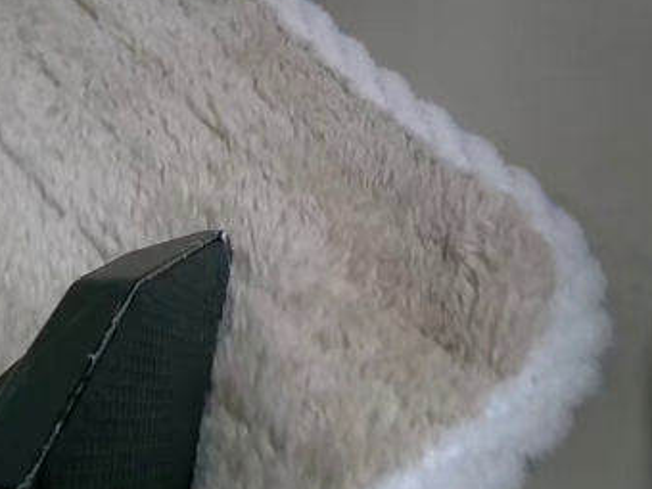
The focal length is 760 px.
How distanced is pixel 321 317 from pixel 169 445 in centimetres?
2.5

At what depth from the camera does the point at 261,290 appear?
0.098 metres

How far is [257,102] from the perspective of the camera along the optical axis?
11.4cm

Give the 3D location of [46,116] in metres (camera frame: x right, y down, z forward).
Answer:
(-0.039, -0.018, 0.111)

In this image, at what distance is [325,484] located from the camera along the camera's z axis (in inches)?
3.20

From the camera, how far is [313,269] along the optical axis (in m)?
0.100

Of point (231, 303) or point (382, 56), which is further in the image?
point (382, 56)

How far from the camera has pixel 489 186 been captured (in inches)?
4.17

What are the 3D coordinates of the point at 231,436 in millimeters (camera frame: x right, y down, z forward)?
(-10, 21, 88)

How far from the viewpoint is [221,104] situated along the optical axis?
0.372 ft

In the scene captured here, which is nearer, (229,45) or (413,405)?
(413,405)

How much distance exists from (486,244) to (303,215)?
2.5 centimetres

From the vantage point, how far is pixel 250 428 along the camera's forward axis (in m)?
0.087

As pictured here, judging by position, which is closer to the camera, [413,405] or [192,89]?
[413,405]

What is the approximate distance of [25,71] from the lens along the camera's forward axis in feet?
0.378

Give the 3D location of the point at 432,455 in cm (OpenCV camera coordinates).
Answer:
(1.2, 2.3, 8.3)

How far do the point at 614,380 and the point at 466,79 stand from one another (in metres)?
0.059

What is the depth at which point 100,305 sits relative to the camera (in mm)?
73

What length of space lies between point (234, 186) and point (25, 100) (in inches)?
1.31

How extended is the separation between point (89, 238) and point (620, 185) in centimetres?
7.6

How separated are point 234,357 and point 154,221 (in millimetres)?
23
